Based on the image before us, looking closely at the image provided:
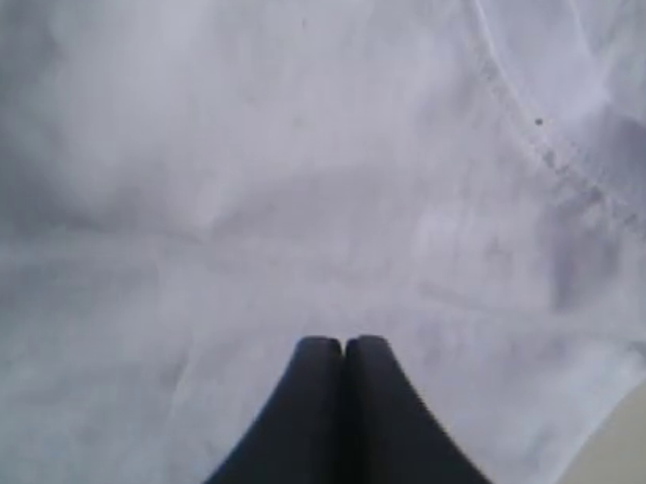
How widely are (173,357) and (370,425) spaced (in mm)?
111

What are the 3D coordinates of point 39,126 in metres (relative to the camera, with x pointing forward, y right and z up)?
(0.188, -0.068, 0.028)

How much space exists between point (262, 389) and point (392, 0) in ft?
0.323

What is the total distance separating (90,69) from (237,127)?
1.49 inches

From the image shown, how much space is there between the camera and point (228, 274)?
0.626 feet

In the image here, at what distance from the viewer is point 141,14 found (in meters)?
0.183

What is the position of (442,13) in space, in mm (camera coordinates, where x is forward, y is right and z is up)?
(174, 28, 53)

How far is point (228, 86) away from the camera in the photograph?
184mm

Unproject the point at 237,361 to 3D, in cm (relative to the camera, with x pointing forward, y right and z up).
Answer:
(19.2, -2.1, -2.9)

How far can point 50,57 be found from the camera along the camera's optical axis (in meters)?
0.186

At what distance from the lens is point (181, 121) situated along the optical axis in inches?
7.32

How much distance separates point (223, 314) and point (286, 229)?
0.085 ft

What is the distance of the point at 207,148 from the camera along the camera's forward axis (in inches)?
7.34

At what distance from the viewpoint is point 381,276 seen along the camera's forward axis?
0.185m

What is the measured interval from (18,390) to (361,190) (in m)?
0.098

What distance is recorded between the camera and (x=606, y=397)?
7.18 inches

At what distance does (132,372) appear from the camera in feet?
0.640

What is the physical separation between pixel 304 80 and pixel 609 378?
0.099 m
